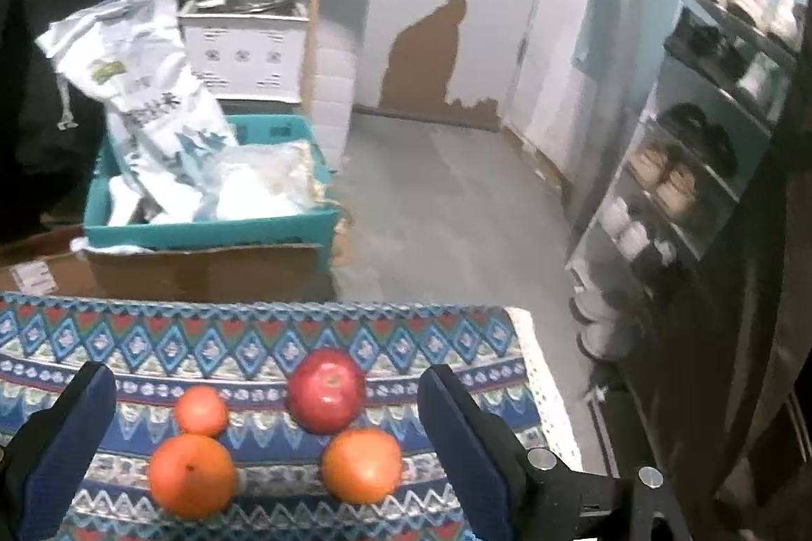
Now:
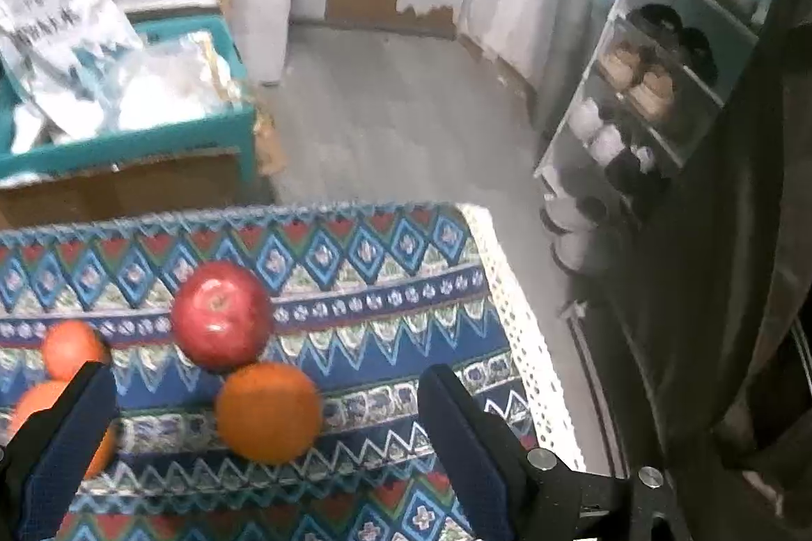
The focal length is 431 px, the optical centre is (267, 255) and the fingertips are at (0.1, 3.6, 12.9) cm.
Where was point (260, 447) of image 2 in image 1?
[354, 493]
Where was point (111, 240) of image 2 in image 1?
[230, 321]
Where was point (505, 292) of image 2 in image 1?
[539, 379]
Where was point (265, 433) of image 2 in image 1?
[360, 483]
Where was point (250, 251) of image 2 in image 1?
[345, 340]
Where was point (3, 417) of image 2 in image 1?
[124, 461]
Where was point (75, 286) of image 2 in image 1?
[196, 356]
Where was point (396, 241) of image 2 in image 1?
[458, 337]
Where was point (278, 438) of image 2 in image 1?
[369, 487]
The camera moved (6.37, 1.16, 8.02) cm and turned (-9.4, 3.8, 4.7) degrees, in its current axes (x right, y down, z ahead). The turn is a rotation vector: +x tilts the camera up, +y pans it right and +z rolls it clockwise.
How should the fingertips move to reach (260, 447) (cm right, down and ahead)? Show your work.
In image 1: (354, 493)
Lens distortion: too large to triangulate
Estimated depth ~ 22.6 cm
Right of the camera ~ -0.4 cm
Down from the camera ~ 10.8 cm
Offset = (right, down, depth) - fingertips = (-0.4, 10.8, 22.6) - (0.1, 3.6, 12.9) = (-0.5, 7.2, 9.7) cm
Between the fingers? no
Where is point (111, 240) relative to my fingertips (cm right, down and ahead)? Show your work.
In image 1: (230, 321)
Lens distortion: too large to triangulate
Estimated depth ~ 32.5 cm
Right of the camera ~ -12.4 cm
Down from the camera ~ -1.2 cm
Offset = (right, down, depth) - fingertips = (-12.4, -1.2, 32.5) - (0.1, 3.6, 12.9) = (-12.5, -4.8, 19.6) cm
Between the fingers? no
